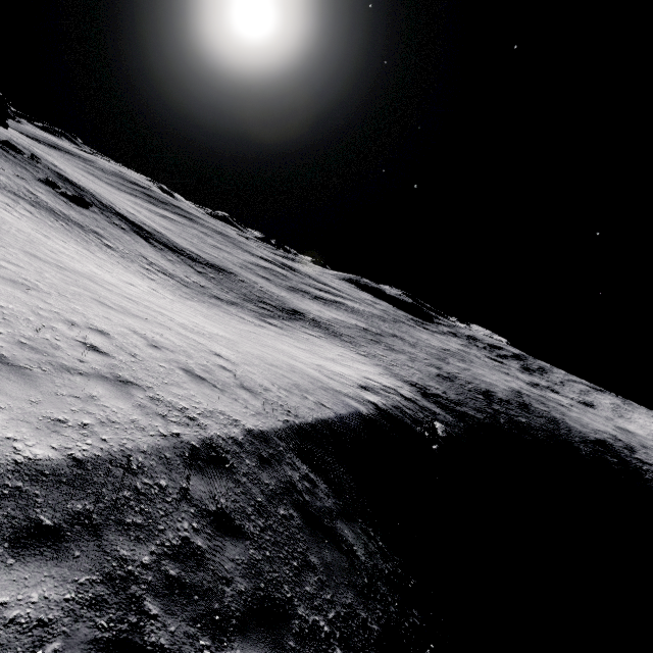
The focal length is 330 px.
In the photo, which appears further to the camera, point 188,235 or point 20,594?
point 188,235

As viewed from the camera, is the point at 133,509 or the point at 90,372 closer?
the point at 133,509

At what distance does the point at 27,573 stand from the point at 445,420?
31980 millimetres

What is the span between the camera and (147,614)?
10.5ft

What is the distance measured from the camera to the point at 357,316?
2906 inches

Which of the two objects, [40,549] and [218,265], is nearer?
[40,549]

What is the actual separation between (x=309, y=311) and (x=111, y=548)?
50.3m

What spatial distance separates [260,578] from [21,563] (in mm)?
2974

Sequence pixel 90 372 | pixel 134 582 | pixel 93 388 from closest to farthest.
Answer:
pixel 134 582 → pixel 93 388 → pixel 90 372

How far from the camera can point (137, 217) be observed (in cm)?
4759

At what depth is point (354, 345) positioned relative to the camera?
143 feet

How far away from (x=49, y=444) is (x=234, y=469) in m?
2.90

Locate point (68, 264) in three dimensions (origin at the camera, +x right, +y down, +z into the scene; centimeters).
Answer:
(-1071, -257, 1358)

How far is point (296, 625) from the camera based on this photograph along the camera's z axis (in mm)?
4582

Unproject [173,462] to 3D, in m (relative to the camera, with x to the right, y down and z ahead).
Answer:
(-2.24, 2.00, 4.80)

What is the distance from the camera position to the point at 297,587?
5109 millimetres

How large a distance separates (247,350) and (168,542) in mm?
11589

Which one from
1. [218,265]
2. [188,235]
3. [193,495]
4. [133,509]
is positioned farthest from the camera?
[188,235]

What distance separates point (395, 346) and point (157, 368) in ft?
175

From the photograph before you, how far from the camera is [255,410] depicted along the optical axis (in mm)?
8445

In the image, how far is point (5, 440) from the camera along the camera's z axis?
3.33 meters

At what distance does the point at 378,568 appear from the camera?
765 centimetres

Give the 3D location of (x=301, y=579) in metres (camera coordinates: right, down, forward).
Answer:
(-0.41, 4.10, 5.30)
